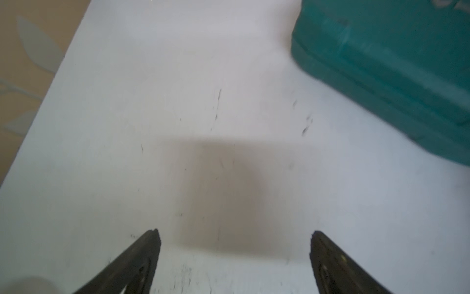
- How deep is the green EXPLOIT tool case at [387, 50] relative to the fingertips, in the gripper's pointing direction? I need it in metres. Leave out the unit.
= 0.071
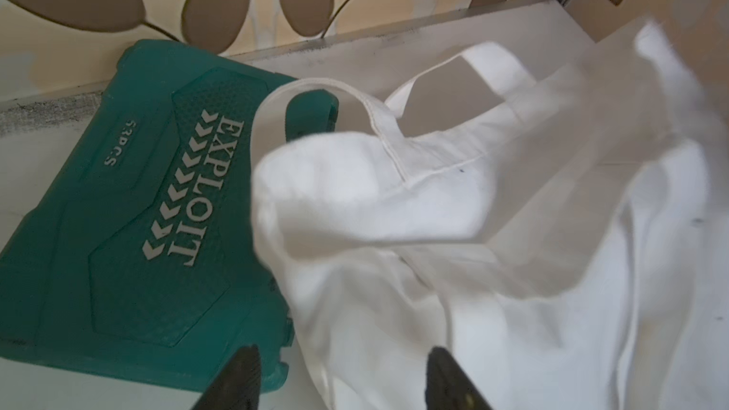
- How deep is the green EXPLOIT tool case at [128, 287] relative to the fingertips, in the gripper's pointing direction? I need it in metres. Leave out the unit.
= 0.089
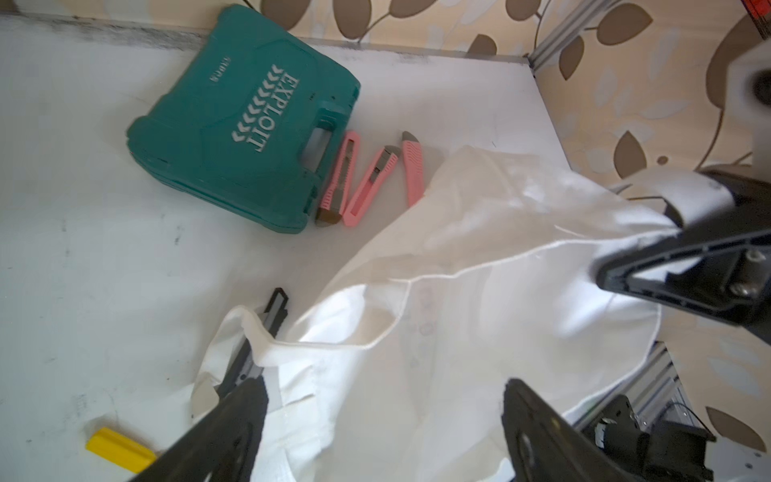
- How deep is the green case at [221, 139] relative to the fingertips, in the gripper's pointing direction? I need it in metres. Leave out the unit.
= 0.254
